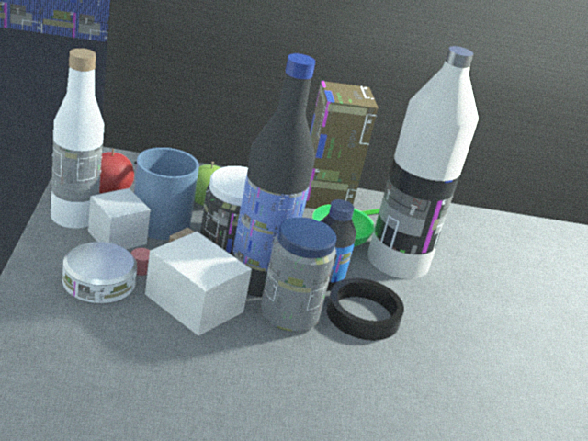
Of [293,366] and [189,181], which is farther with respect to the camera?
[189,181]

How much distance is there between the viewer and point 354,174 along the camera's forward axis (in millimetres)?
1216

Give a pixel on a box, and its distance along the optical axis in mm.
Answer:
(339, 141), 1185 mm

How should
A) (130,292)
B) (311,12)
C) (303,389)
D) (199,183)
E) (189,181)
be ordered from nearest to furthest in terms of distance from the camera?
(303,389) → (130,292) → (189,181) → (199,183) → (311,12)

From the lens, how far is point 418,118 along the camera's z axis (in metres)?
1.021

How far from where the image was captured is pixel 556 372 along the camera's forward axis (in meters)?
1.014

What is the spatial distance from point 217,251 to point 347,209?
0.562 ft

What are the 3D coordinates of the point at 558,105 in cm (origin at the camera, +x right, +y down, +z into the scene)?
(51.5, -22.5, 161.7)

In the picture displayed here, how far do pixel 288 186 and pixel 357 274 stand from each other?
0.714 ft

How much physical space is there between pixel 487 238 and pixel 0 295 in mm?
706

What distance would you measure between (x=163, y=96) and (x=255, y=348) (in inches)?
31.17

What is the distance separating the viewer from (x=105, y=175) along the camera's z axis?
113.2cm

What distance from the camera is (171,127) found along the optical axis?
164.2 centimetres

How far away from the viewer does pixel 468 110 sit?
1.015 m

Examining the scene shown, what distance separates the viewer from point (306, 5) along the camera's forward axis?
1514 millimetres

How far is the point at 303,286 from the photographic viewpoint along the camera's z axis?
0.944 m

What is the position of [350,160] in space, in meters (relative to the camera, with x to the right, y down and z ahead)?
(0.082, -0.087, 1.203)

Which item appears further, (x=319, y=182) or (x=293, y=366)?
(x=319, y=182)
